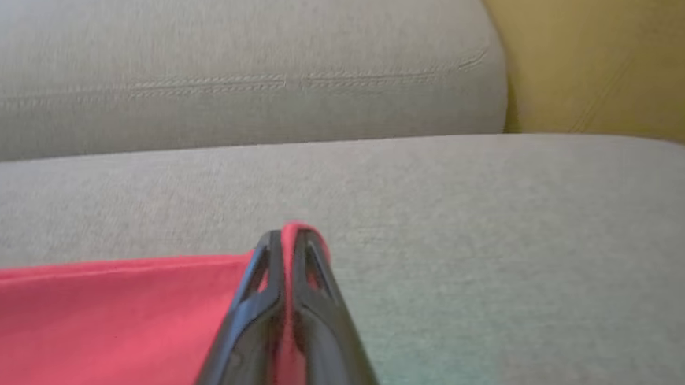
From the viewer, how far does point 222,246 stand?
165mm

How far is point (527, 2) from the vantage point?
368 mm

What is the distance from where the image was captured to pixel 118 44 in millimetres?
305

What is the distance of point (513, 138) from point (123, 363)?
24.2 centimetres

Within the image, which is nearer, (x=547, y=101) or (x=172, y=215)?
(x=172, y=215)

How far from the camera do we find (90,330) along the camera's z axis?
0.12m

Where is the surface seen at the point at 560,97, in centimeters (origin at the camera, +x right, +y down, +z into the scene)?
(17.9, -7.9, 35.2)

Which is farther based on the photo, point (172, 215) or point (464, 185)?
point (464, 185)

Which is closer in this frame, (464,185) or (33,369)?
(33,369)

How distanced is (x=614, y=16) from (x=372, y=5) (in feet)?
0.57

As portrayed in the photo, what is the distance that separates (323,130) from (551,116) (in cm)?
19.9

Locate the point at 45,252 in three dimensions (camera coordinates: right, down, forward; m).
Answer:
(-0.133, 0.027, 0.154)

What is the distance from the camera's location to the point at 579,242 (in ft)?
0.61

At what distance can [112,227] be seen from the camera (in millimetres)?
168

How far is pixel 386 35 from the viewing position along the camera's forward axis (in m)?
0.33

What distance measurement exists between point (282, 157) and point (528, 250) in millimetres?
132

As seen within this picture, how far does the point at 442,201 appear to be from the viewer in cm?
19.7

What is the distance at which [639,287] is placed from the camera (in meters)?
0.17

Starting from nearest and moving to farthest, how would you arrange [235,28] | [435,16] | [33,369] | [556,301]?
[33,369] → [556,301] → [235,28] → [435,16]

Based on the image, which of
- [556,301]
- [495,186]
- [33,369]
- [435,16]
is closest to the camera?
[33,369]

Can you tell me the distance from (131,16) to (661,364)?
0.40 m

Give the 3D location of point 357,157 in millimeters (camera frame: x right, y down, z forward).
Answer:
(8, -20, 227)
